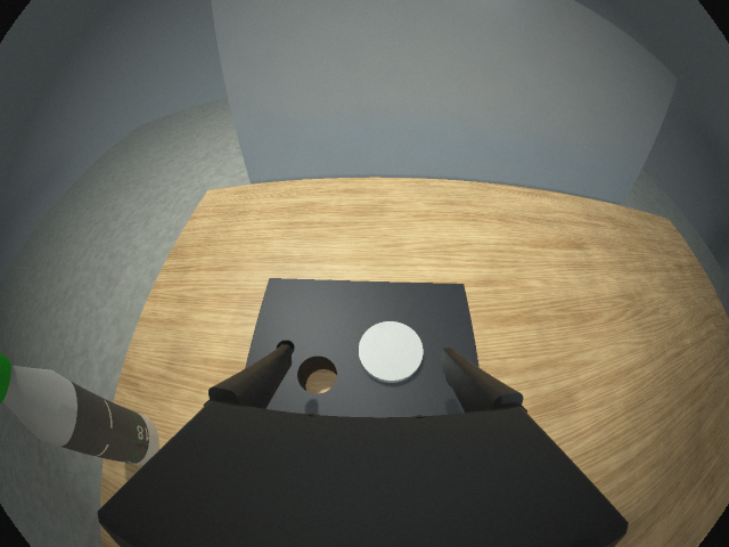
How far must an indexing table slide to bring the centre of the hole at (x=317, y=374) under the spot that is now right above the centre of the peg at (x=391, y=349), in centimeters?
5.7

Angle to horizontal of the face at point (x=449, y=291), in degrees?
0

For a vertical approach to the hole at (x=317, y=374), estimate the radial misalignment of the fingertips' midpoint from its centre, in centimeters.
3.6

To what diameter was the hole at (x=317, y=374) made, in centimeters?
3.0

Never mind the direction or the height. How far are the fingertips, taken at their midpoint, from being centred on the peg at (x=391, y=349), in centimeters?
2.7

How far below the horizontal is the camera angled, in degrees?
51

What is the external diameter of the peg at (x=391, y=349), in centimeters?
4.8

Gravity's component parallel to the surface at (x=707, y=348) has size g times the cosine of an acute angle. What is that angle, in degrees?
90

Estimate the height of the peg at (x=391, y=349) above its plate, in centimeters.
0.6

